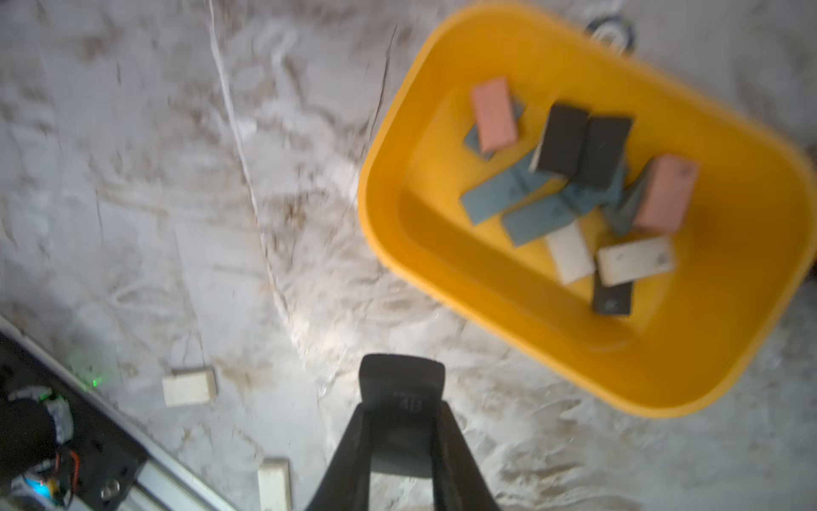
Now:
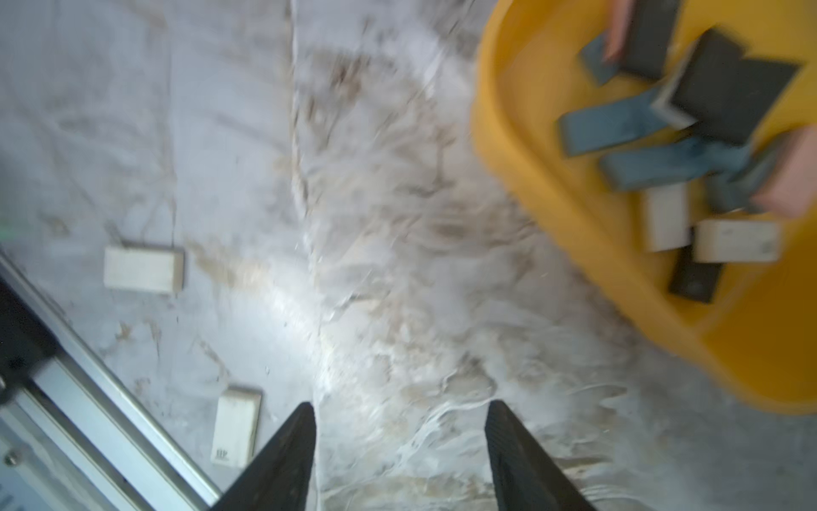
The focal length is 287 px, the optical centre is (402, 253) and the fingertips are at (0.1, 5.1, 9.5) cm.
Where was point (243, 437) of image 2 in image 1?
[280, 497]
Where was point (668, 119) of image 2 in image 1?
[545, 177]
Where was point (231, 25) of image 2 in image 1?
[209, 200]
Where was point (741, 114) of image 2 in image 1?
[597, 164]
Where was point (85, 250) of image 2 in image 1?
[150, 382]
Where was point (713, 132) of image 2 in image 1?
[585, 179]
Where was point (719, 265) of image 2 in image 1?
[628, 282]
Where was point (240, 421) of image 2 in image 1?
[275, 485]
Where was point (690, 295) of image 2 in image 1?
[610, 312]
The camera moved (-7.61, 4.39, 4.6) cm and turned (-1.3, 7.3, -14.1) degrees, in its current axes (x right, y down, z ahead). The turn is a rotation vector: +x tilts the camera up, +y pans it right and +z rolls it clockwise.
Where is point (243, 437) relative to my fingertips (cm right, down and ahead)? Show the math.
Match in image 1: (280, 497)
Lens distortion: small, but non-square pixels can throw off triangulation
Estimated depth ~ 19.1 cm
Right of the camera ~ -10.6 cm
Down from the camera ~ 11.4 cm
From the fingertips = (right, down, depth) - fingertips = (-10.6, 11.4, 19.1) - (0.1, 5.1, 9.5) = (-10.7, 6.3, 9.6) cm
Would the fingertips close on that exact spot? no
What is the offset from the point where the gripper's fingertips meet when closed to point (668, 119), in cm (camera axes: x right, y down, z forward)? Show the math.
Match in image 1: (545, 177)
Lens distortion: small
With the camera's turn undone = (545, 177) rotated by (1.3, -7.3, 14.1) degrees = (517, 206)
Disparity in x = 517 - 668 = -151 px
Pixels from centre = 517 - 402 = 115 px
Depth = (focal length * move right - pixels from centre * move ahead) / disparity = (287 * (-7.61) - 115 * 4.6) / (-151) = (-2184.07 - 529) / (-151) = -2713.07 / (-151) = 18.0 cm
Right of the camera ~ 16.8 cm
Down from the camera ~ -7.8 cm
From the fingertips = (right, down, depth) - fingertips = (16.8, -7.8, 18.0) - (0.1, 5.1, 9.5) = (16.7, -12.9, 8.5) cm
Would the fingertips close on that exact spot? no
